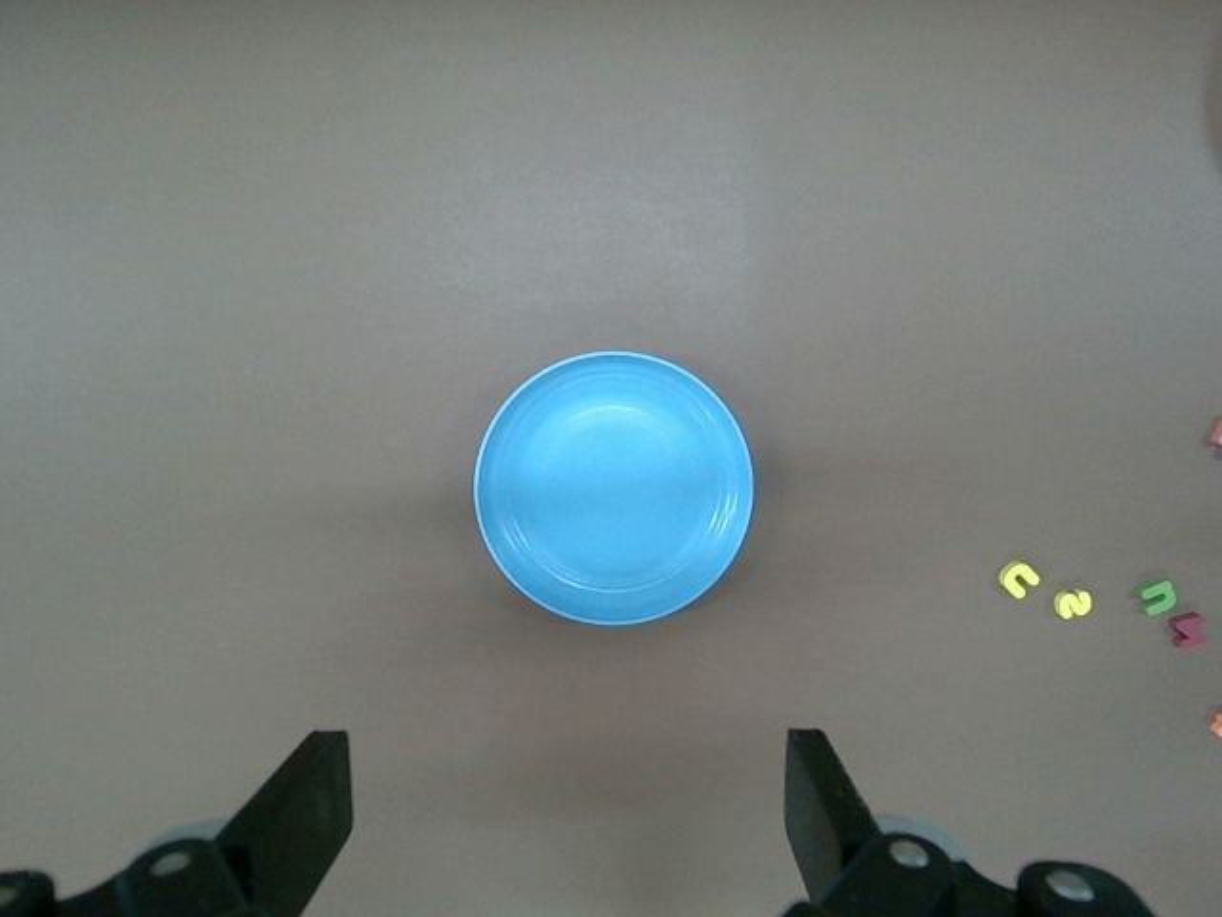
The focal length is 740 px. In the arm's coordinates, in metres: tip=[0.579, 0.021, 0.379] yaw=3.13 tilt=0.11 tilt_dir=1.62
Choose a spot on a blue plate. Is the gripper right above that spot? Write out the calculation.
Blue plate: pixel (613, 469)
Where the gripper would land: (599, 452)
Error right in the picture ~ 0.011 m
Error up in the picture ~ -0.013 m
Picture right, in the arm's axes = (cos(yaw), sin(yaw)) = (cos(3.13), sin(3.13)) = (-1.000, 0.012)
Picture up, in the arm's axes = (-sin(yaw), cos(yaw)) = (-0.012, -1.000)
Move = error right * picture right + error up * picture up = 0.011 * (-1.000, 0.012) + (-0.013) * (-0.012, -1.000) = (-0.011, 0.013) m
New position = tip + move = (0.579, 0.021) + (-0.011, 0.013) = (0.568, 0.034) m
Length of the move = sqrt((-0.011)**2 + 0.013**2) = 0.017 m
Lined up (within 0.02 m)? 0.017 < 0.02, so yes
